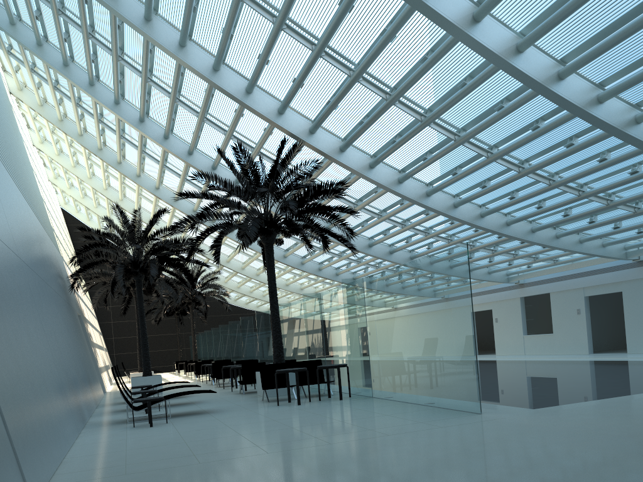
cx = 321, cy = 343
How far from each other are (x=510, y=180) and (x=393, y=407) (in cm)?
741

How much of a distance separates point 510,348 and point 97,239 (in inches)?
722

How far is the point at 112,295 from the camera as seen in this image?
67.1 feet

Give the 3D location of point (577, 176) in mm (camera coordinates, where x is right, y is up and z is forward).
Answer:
(6071, 3959, 12990)

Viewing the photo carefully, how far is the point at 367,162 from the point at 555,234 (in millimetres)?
6723

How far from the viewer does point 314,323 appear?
14.7 metres

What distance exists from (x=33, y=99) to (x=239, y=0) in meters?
16.7

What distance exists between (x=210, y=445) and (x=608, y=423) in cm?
517

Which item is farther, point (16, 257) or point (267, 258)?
point (267, 258)

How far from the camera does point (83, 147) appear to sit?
24310 mm

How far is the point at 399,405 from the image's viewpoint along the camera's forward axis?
404 inches

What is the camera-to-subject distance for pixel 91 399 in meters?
14.7

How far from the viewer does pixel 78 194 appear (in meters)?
35.3

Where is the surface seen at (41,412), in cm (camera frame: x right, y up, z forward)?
(-356, -88, 697)

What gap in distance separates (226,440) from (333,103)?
9.03 metres

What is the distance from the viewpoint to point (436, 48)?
10734 millimetres

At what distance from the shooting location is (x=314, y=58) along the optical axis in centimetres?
1184

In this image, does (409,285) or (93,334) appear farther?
(93,334)

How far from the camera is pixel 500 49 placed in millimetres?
9426

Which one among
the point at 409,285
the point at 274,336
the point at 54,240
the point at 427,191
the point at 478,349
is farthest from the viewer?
the point at 478,349

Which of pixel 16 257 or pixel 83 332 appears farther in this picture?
pixel 83 332

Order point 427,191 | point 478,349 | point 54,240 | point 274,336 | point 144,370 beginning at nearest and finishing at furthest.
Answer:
point 274,336 → point 427,191 → point 144,370 → point 54,240 → point 478,349

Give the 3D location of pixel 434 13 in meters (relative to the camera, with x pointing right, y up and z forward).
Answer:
(1.87, 5.47, 9.09)
